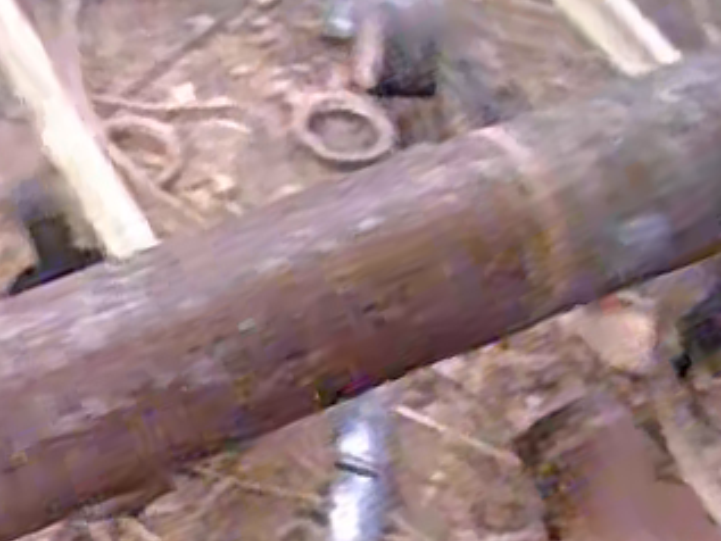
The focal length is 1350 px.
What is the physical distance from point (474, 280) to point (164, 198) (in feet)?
1.575

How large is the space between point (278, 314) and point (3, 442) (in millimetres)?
103

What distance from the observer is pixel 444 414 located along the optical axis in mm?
856

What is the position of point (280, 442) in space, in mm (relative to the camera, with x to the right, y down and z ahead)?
(-49, 106, 835)

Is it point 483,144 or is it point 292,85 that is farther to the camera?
point 292,85

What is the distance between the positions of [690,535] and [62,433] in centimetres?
42.9

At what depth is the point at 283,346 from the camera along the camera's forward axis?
457 millimetres

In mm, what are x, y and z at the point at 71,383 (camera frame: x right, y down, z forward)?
(-90, 35, 416)

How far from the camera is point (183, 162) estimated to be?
0.982 m

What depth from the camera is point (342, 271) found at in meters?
0.463

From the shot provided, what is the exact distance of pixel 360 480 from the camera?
82.1 centimetres

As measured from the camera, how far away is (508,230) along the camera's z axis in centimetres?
48.3

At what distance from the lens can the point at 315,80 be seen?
1.047 metres

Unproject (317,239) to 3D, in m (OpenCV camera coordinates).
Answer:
(-0.015, -0.010, 0.464)

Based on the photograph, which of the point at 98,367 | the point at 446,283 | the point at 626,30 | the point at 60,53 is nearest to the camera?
the point at 98,367

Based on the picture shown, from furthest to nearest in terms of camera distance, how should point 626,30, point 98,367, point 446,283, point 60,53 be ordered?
1. point 60,53
2. point 626,30
3. point 446,283
4. point 98,367

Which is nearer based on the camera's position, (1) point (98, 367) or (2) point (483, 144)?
(1) point (98, 367)

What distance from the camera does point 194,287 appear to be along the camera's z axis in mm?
448

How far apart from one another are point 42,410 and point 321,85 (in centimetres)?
65.9

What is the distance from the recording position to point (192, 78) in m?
1.037

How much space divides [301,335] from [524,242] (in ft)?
0.283

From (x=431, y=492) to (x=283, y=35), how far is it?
0.422 meters

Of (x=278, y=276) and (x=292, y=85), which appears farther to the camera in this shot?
(x=292, y=85)
